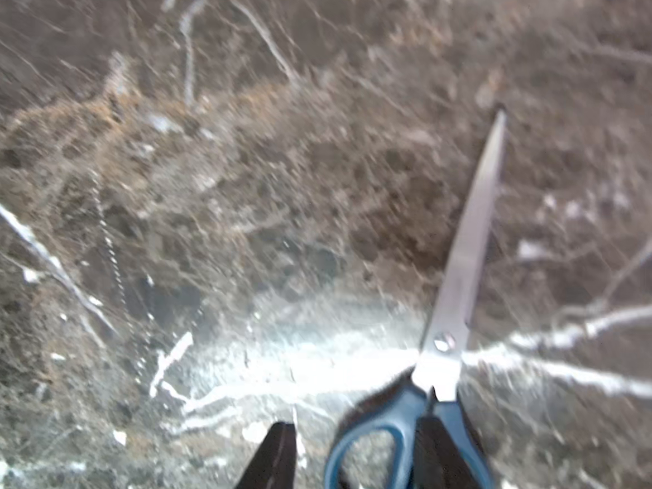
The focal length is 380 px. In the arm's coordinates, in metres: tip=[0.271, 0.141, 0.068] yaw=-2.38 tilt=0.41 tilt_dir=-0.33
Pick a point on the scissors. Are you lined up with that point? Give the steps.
Scissors: at (435, 374)
Going straight down, the gripper lands at: (377, 348)
Gap right in the image ≈ 0.023 m
Gap up in the image ≈ -0.007 m
Image right, in the arm's axes = (cos(yaw), sin(yaw)) = (cos(-2.38), sin(-2.38)) = (-0.724, -0.690)
Image up, in the arm's axes = (-sin(yaw), cos(yaw)) = (0.690, -0.724)
Move = gap right × image right + gap up × image up = 0.023 × (-0.724, -0.690) + (-0.007) × (0.690, -0.724) = (-0.021, -0.011) m
Goal = tip + move = (0.271, 0.141) + (-0.021, -0.011) = (0.250, 0.130) m
Length of the move = √((-0.021)² + (-0.011)²) = 0.024 m
Lined up (within 0.02 m)? 0.024 ≥ 0.02, so no
